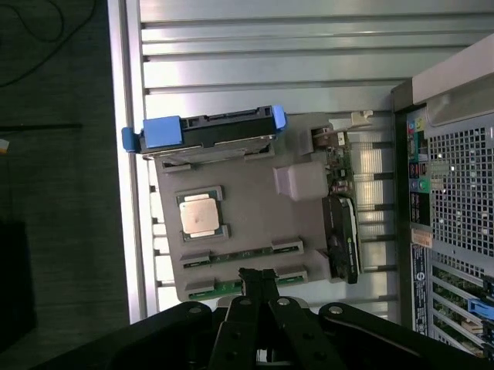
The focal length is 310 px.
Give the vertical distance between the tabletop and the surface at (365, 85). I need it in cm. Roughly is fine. 0 cm
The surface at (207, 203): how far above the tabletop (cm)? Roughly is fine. 2 cm
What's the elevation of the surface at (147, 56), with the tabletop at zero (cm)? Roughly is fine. 0 cm
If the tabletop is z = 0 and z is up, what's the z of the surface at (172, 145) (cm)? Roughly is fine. 16 cm
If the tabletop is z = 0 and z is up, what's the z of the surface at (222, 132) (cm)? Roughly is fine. 16 cm
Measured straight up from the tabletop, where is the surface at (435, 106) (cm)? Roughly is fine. 7 cm
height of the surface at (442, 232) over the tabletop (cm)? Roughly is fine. 8 cm
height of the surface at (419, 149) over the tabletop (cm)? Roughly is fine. 4 cm
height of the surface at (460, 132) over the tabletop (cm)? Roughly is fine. 11 cm
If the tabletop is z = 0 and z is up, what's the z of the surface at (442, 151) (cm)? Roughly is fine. 8 cm
